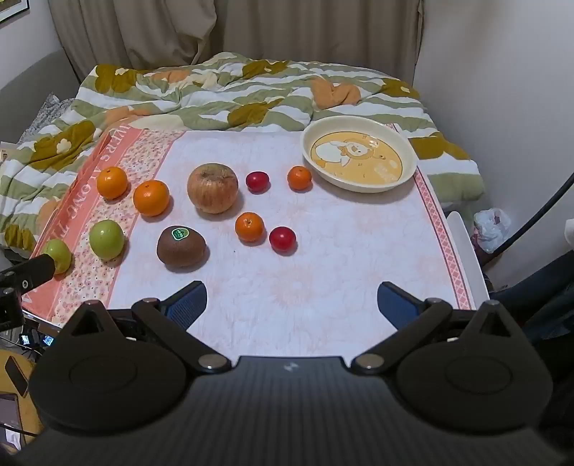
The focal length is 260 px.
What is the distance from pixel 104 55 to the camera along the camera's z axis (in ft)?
3.617

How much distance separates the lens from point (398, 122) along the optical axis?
86.5cm

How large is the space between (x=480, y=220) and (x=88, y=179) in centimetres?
107.5

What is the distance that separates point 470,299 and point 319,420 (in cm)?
33.4

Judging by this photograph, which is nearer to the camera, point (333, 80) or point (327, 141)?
point (327, 141)

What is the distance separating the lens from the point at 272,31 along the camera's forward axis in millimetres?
1224

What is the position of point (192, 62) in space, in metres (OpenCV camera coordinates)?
(-0.549, -0.893, 1.255)

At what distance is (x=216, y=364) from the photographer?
0.055 meters

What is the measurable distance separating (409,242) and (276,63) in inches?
48.21

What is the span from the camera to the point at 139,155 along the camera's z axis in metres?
0.468

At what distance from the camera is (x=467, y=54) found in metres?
0.739

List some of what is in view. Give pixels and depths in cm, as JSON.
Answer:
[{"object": "empty plate", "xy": [359, 153], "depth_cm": 45.8}, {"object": "apple", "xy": [212, 193], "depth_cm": 33.2}, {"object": "kiwi", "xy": [181, 246], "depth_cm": 29.9}]

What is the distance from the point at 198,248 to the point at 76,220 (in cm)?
27.7

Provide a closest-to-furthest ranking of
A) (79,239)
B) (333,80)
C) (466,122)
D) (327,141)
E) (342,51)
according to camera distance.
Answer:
(79,239) → (327,141) → (466,122) → (333,80) → (342,51)

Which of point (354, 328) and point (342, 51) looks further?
point (342, 51)

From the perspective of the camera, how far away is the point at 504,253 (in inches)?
26.62

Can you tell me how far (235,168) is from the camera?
0.435m

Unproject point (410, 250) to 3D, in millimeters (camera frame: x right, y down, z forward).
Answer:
(165, 41, 339)
